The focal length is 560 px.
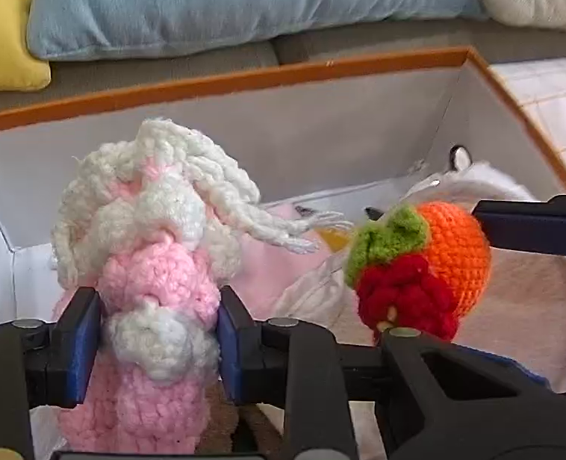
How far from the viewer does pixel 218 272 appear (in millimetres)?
135

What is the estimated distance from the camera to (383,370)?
97 millimetres

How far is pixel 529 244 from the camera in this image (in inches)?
6.58

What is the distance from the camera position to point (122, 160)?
13.8cm

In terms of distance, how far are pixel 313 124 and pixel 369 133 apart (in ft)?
0.140

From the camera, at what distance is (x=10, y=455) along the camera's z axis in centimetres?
5.9

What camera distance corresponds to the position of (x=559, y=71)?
49.5 centimetres

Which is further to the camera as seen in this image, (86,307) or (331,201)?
(331,201)

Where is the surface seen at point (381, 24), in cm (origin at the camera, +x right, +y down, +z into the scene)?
(9.9, -18.9, 49.7)

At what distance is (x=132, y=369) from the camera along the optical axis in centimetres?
11.5

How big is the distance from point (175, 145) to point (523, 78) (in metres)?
0.443

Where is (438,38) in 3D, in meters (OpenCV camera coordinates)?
(0.160, -0.182, 0.514)

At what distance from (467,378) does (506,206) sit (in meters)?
0.097

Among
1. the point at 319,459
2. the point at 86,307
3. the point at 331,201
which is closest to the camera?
the point at 319,459

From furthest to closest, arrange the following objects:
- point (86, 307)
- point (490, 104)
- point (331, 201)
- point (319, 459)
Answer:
point (331, 201), point (490, 104), point (86, 307), point (319, 459)

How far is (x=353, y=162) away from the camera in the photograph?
354mm

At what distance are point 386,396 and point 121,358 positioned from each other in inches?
2.21

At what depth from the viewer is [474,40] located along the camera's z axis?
521 millimetres

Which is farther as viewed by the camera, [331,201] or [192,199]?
[331,201]

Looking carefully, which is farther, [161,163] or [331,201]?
[331,201]

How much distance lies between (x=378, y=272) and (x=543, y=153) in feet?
0.531

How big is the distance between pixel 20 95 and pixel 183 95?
199 mm

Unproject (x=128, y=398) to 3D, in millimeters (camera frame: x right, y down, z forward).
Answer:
(-32, 38, 115)
